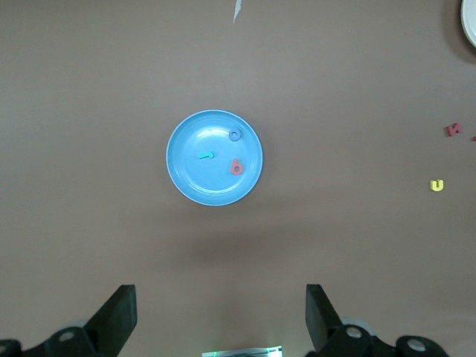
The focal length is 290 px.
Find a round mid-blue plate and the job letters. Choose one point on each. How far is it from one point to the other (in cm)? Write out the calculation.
Round mid-blue plate: pixel (182, 175), depth: about 61.1 cm
Job letters: pixel (236, 169), depth: about 61.4 cm
Gap in the image plane: about 11.5 cm
Depth gap = 61.4 - 61.1 = 0.3 cm
Total distance = sqrt(gap in the image plane^2 + depth gap^2) = sqrt(11.5^2 + 0.3^2) = 11.5 cm
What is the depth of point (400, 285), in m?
0.671
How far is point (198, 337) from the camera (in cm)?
69.1
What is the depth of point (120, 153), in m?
0.613
